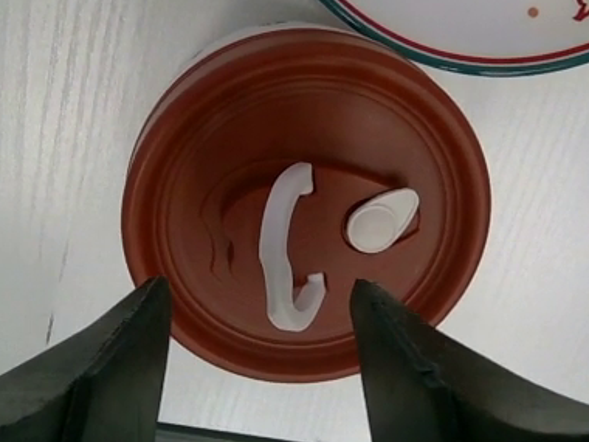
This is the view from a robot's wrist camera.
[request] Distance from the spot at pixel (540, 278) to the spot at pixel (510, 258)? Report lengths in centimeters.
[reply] roughly 1.9 centimeters
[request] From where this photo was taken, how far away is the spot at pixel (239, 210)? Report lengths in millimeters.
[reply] roughly 183 millimeters
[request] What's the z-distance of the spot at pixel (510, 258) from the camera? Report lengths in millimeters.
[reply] roughly 272 millimeters
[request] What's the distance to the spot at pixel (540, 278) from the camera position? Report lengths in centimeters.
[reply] roughly 27.8 centimeters
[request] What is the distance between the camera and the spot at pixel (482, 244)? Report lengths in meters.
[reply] roughly 0.196 meters
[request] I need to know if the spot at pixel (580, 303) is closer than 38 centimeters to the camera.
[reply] yes
